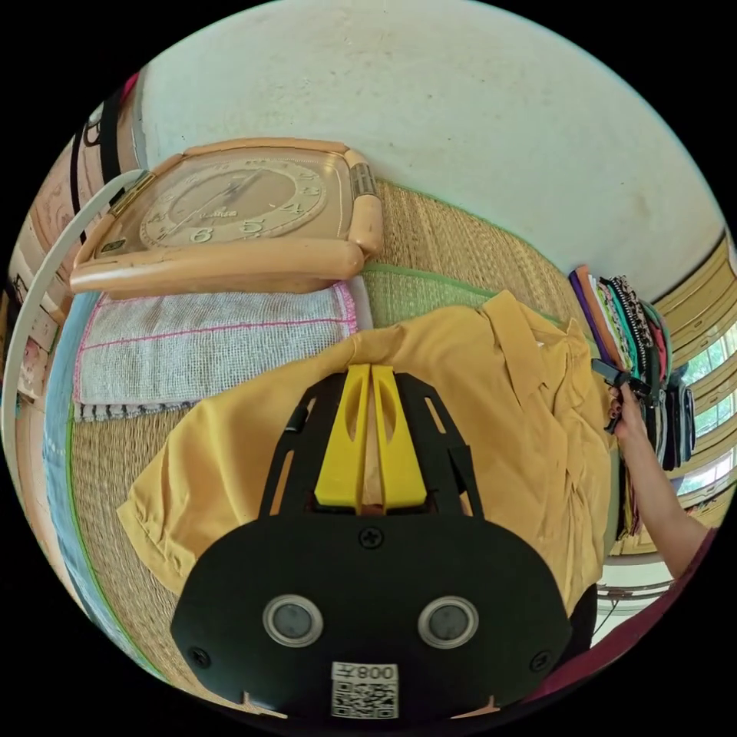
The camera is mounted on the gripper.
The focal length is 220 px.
The point at [542, 412] has a depth from the camera of 27.3 centimetres.
A string stretched from the point at [542, 412] to the point at [333, 300] would measure 34.5 centimetres.
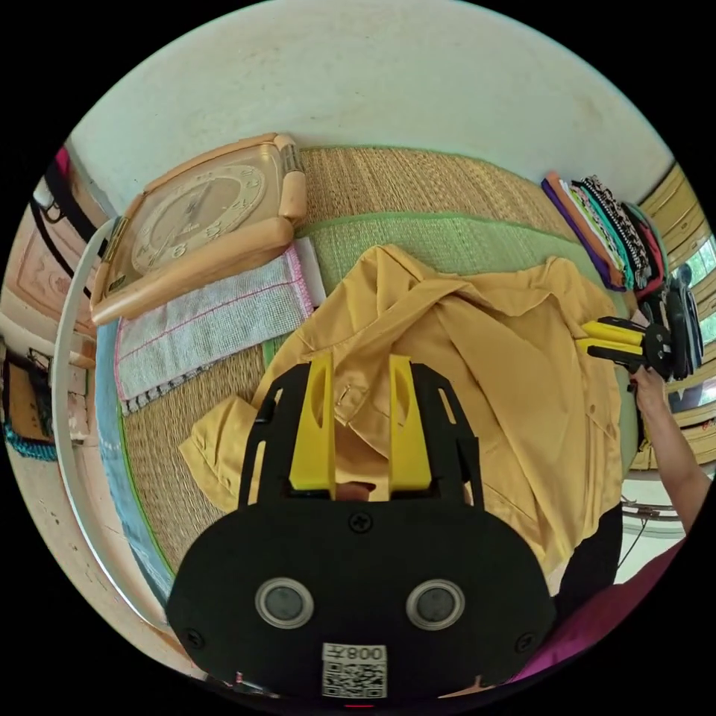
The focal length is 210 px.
The point at [385, 246] has a depth from the camera of 26.1 centimetres.
A string stretched from the point at [396, 208] to the point at [203, 256] would measure 32.4 centimetres.
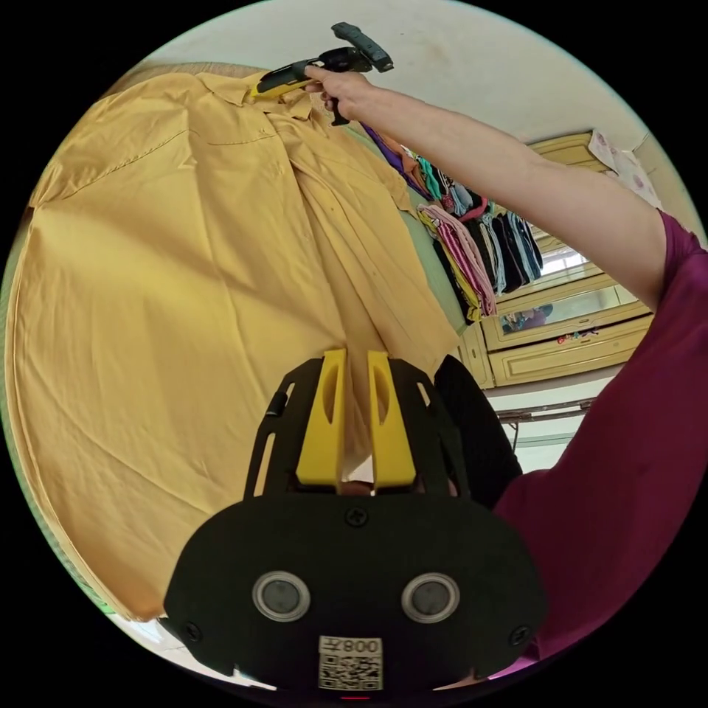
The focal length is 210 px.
The point at [316, 298] has a depth from the camera of 21.4 centimetres.
A string stretched from the point at [316, 298] to the point at [345, 187] would measure 28.8 centimetres.
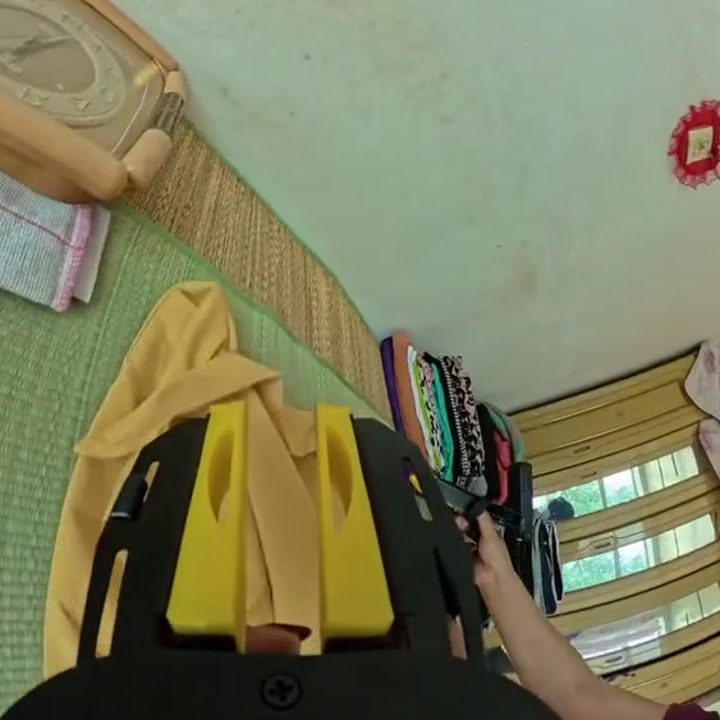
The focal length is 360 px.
The point at [331, 665] has a depth from the camera of 4.4 centimetres.
A string stretched from the point at [96, 528] to the point at [320, 391] would measure 48.3 centimetres.
